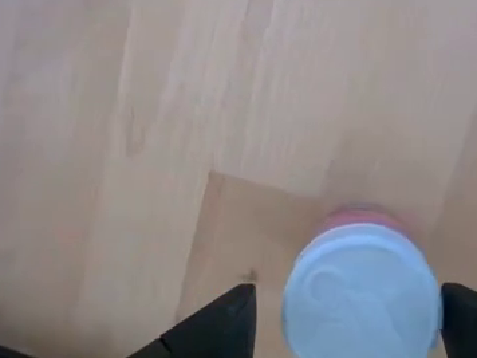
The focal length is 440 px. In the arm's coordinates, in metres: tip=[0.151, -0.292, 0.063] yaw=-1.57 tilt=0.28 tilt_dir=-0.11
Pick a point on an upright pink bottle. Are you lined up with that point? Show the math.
Upright pink bottle: at (362, 305)
Where the gripper would land: (342, 305)
Error right in the image ~ 0.003 m
Error up in the image ~ 0.003 m
Image right, in the arm's axes = (cos(yaw), sin(yaw)) = (cos(-1.57), sin(-1.57)) = (0.001, -1.000)
Image up, in the arm's axes = (-sin(yaw), cos(yaw)) = (1.000, 0.001)
Move = error right * image right + error up * image up = 0.003 * (0.001, -1.000) + 0.003 * (1.000, 0.001) = (0.003, -0.003) m
Target = tip + move = (0.151, -0.292) + (0.003, -0.003) = (0.154, -0.295) m
Length of the move = sqrt(0.003**2 + (-0.003)**2) = 0.004 m
Lined up (within 0.02 m)? 0.004 < 0.02, so yes
